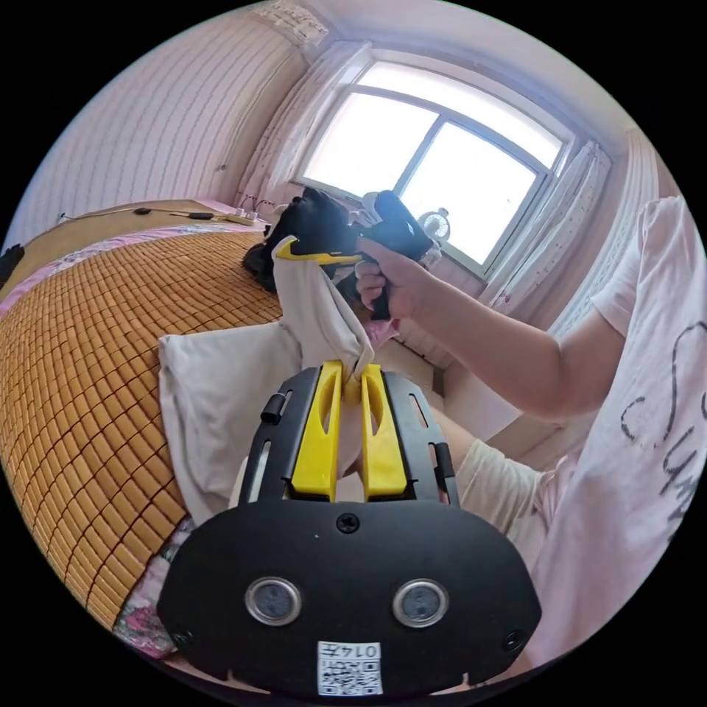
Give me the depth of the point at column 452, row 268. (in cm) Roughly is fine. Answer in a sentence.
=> Seen from the camera, the point at column 452, row 268 lies at a depth of 166 cm.
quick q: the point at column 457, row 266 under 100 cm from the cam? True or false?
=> False.
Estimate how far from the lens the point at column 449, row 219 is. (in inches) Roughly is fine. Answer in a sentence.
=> The depth of the point at column 449, row 219 is 62 in.
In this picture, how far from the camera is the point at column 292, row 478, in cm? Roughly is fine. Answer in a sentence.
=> The distance from the camera to the point at column 292, row 478 is 6 cm.
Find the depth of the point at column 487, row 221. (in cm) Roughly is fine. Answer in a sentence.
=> The point at column 487, row 221 is at a depth of 147 cm.
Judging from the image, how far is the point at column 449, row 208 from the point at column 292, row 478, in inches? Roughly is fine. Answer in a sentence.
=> Measured in 3D, the distance from the point at column 449, row 208 to the point at column 292, row 478 is 88 in.
